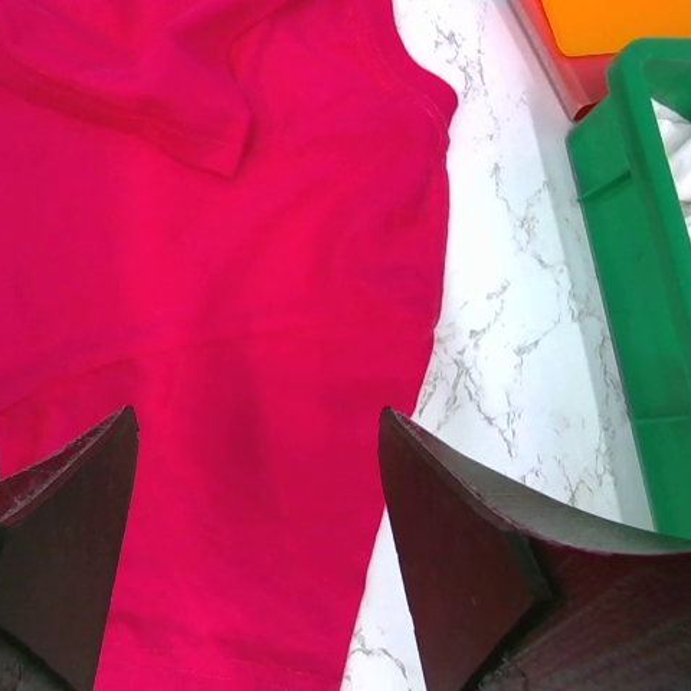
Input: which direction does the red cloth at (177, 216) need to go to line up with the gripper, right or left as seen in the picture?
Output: right
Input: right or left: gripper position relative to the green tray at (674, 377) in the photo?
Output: left
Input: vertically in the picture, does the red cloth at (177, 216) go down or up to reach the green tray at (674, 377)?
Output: down
